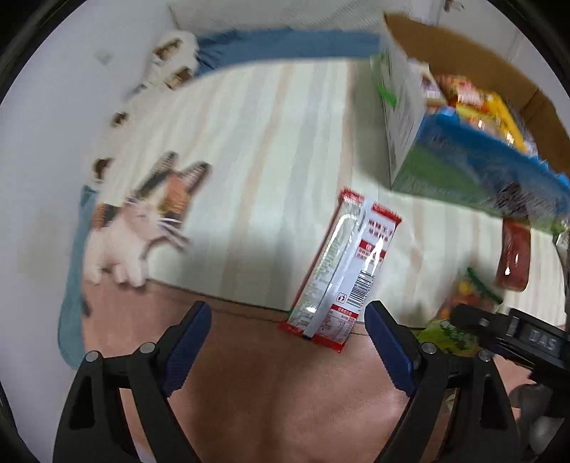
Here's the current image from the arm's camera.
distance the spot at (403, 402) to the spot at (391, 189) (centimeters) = 20.1
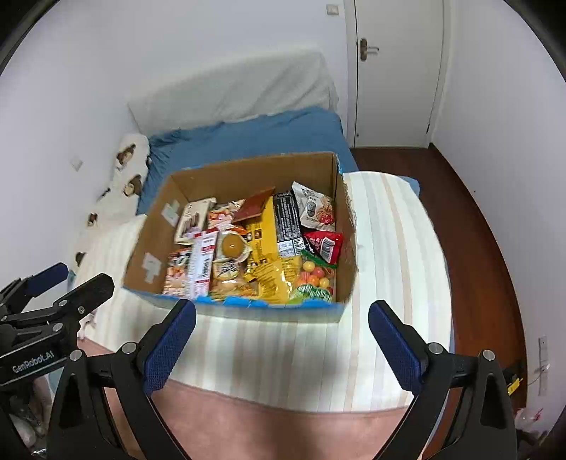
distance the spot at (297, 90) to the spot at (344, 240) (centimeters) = 148.7
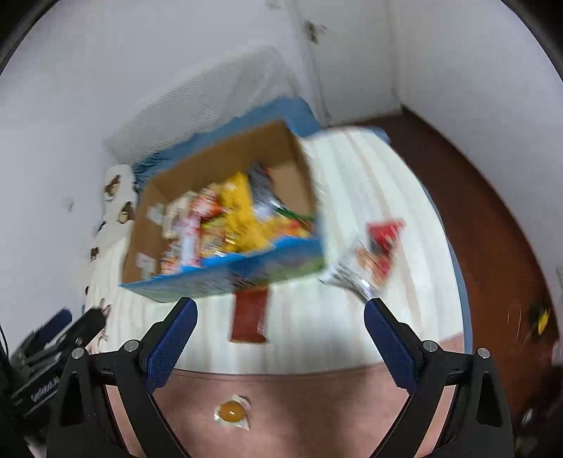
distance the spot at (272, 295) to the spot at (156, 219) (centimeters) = 31.0
